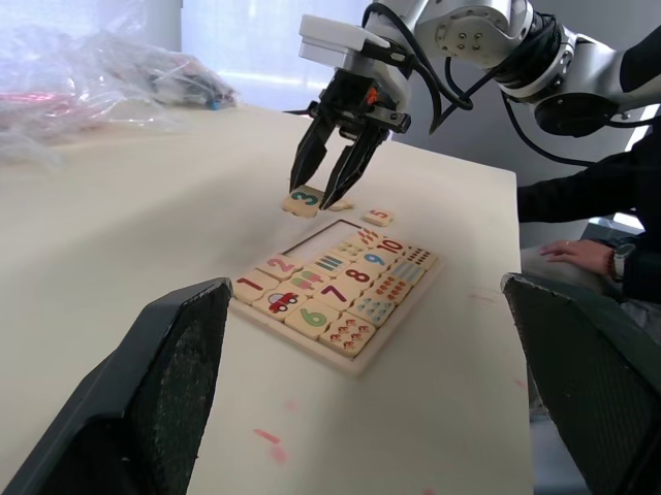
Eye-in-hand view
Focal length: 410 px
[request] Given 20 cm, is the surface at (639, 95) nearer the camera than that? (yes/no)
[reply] No
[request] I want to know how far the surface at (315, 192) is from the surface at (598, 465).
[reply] Around 29.8 cm.
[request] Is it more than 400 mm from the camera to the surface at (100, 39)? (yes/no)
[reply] Yes
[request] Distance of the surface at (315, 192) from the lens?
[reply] Close to 34.8 cm.
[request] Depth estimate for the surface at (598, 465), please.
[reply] The camera is 6.8 cm from the surface at (598, 465).
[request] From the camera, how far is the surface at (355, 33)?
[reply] Depth: 25.8 cm.
